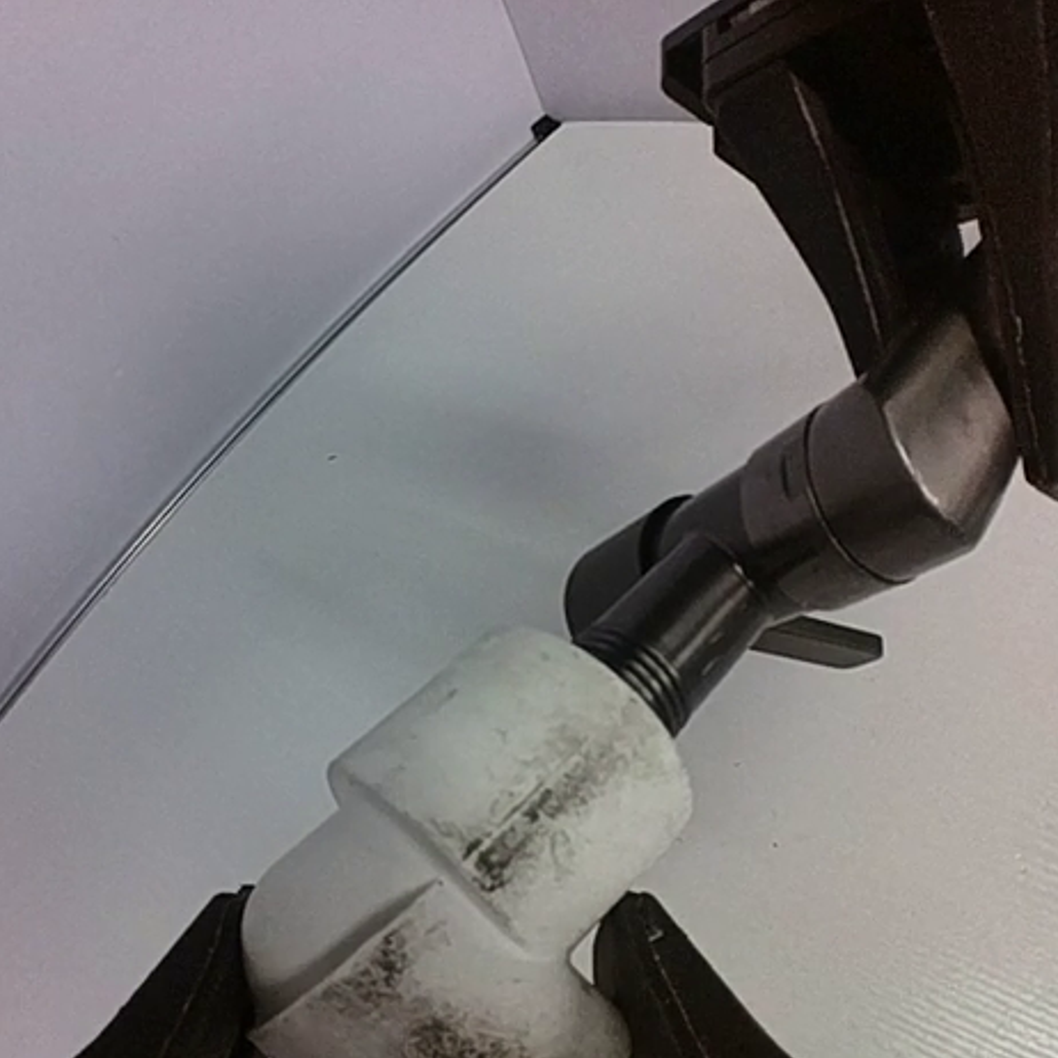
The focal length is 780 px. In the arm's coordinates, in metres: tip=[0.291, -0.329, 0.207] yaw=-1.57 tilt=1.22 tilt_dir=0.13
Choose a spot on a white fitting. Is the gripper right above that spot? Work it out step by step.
White fitting: pixel (504, 807)
Where the gripper would land: (446, 925)
Gap right in the image ≈ 0.015 m
Gap up in the image ≈ 0.005 m
Image right, in the arm's axes = (cos(yaw), sin(yaw)) = (cos(-1.57), sin(-1.57)) = (0.001, -1.000)
Image up, in the arm's axes = (-sin(yaw), cos(yaw)) = (1.000, 0.001)
Move = gap right · image right + gap up · image up = 0.015 · (0.001, -1.000) + 0.005 · (1.000, 0.001) = (0.005, -0.015) m
Goal = tip + move = (0.291, -0.329) + (0.005, -0.015) = (0.296, -0.344) m
Length of the move = √(0.005² + (-0.015)²) = 0.016 m
Lined up (within 0.02 m)? 0.016 < 0.02, so yes
